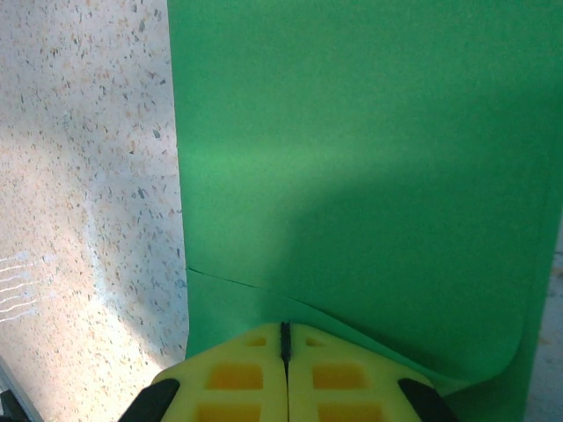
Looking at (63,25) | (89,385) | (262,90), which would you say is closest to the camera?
(262,90)

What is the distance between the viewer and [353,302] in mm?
80

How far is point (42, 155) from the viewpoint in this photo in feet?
0.649

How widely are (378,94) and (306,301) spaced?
52mm

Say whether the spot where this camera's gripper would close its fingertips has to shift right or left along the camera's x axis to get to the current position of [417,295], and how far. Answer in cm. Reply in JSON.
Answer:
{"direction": "right", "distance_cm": 2.6}

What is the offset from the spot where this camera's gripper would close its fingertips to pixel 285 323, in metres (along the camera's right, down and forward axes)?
(-0.001, -0.006, -0.001)

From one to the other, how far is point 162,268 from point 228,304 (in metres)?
0.039

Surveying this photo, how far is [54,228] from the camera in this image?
0.209 metres

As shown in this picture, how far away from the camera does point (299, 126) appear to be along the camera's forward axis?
80 mm

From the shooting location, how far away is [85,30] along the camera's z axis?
138mm

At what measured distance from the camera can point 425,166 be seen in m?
0.064

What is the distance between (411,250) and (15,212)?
0.302m

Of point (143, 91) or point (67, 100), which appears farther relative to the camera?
point (67, 100)

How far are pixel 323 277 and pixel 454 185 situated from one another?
3.7 cm

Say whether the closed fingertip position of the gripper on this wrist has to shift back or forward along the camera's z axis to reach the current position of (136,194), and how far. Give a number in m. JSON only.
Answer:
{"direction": "forward", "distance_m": 0.043}

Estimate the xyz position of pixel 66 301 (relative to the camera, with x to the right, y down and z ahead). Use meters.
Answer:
(-0.140, 0.057, 0.221)

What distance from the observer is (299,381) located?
0.062 meters

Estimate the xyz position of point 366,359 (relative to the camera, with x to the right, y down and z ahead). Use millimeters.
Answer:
(17, 29, 70)

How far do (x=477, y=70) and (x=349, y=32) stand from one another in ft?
0.084

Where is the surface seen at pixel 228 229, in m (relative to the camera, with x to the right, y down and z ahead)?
(-0.016, 0.005, 0.103)

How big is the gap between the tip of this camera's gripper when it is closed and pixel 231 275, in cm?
2.6

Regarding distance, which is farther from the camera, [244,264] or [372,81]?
[244,264]

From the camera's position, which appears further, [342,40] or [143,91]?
[143,91]

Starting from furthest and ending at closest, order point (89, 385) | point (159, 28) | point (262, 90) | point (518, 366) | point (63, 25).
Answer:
point (89, 385) > point (63, 25) > point (159, 28) > point (262, 90) > point (518, 366)

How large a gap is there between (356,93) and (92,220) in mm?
149

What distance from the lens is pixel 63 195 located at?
188 mm

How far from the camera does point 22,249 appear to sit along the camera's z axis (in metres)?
0.269
